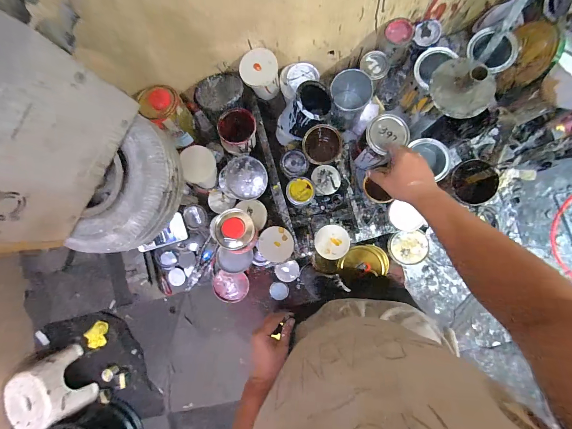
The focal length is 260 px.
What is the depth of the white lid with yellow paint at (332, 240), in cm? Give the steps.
Edge pixels: (313, 242), (350, 242)
True size: about 9.6 cm
Apparent size = 350 - 313 = 37 px
Depth = focal length * true size / apparent size = 260 * 9.6 / 37 = 67.5 cm
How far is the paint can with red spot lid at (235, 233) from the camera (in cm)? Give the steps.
Edge pixels: (209, 230), (256, 230)
True size: about 11.5 cm
Apparent size = 256 - 209 = 47 px
Depth = focal length * true size / apparent size = 260 * 11.5 / 47 = 63.6 cm
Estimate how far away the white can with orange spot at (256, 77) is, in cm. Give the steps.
Edge pixels: (263, 47), (263, 99)
True size: about 12.9 cm
Apparent size = 99 - 47 = 52 px
Depth = focal length * true size / apparent size = 260 * 12.9 / 52 = 64.5 cm
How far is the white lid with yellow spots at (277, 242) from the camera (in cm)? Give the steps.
Edge pixels: (275, 226), (275, 264)
True size: about 9.8 cm
Apparent size = 264 - 226 = 38 px
Depth = focal length * true size / apparent size = 260 * 9.8 / 38 = 67.1 cm
